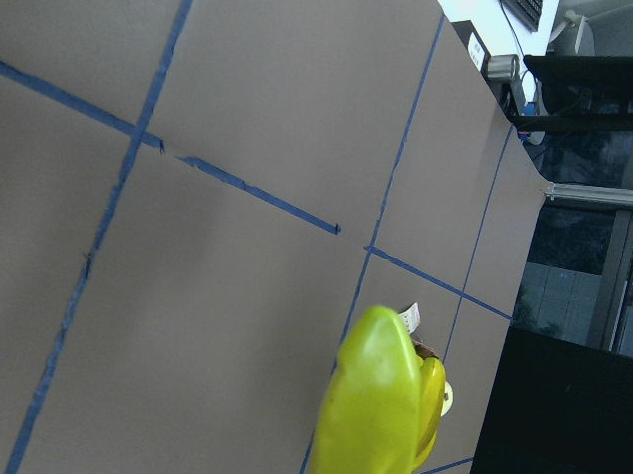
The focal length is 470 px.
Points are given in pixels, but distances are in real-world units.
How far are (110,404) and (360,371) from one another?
1.179ft

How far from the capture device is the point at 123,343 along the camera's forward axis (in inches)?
16.25

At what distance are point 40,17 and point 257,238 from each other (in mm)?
278

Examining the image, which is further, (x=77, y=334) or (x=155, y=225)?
(x=155, y=225)

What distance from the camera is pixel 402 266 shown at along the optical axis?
30.77 inches

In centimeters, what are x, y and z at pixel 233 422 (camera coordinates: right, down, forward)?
(-9.5, 21.4, 53.5)

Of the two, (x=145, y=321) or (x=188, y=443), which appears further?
(x=188, y=443)

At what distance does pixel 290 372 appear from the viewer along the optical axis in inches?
23.63

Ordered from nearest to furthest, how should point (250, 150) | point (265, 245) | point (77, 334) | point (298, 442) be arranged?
point (77, 334) → point (250, 150) → point (265, 245) → point (298, 442)

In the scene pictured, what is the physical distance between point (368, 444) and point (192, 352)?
0.378m

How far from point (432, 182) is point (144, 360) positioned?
566 mm

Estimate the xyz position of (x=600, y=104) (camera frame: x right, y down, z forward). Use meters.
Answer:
(0.666, -0.311, 1.090)

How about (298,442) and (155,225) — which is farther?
(298,442)

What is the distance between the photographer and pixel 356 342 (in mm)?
138

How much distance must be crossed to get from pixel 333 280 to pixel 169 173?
0.952ft

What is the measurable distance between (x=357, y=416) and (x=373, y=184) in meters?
0.562

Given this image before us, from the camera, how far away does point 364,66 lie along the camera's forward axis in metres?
0.611

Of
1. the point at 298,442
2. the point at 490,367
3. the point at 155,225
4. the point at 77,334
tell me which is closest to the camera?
the point at 77,334

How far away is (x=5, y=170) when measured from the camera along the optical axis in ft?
1.058

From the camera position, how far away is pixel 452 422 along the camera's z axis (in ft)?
3.575

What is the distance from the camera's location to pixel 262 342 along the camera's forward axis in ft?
1.804

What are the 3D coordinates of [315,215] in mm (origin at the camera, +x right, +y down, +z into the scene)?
(-1, -27, 587)

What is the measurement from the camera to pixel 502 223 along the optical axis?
1130 mm
